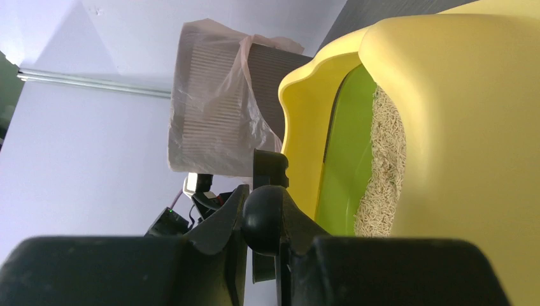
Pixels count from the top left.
Note to self: check how much farther point 59,55 is from the camera than point 418,210.
A: 51 inches
B: 30 inches
B
Note to self: check how much farther point 363,116 is from the camera than point 480,14.
A: 9 inches
B: 5 inches
A
Work out which of point 225,31 and point 86,212 is closer to the camera.
A: point 86,212
B: point 225,31
B
